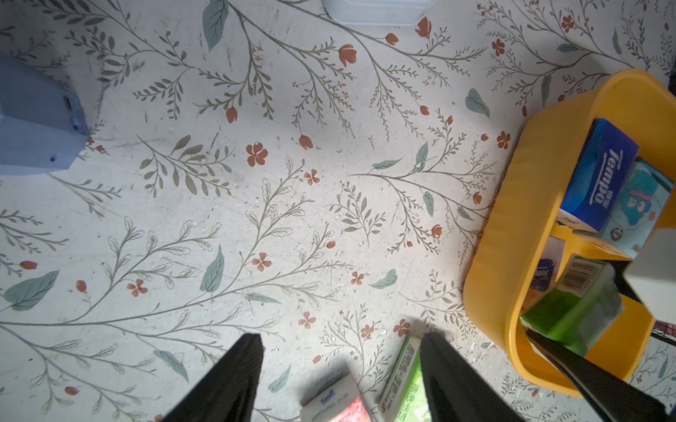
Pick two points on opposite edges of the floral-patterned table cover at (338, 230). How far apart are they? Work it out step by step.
True size ≈ 28.3 cm
Edges: (338, 23), (338, 376)
Apparent size = 376 − 23 = 353 px
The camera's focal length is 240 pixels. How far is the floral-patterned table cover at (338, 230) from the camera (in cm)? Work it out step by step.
Depth = focal length × true size / apparent size = 240 × 28.3 / 353 = 19.2 cm
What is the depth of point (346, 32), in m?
0.190
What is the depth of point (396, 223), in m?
0.217
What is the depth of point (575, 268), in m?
0.183
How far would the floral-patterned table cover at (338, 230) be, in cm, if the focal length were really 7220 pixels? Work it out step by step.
Depth = focal length × true size / apparent size = 7220 × 28.3 / 353 = 578.8 cm
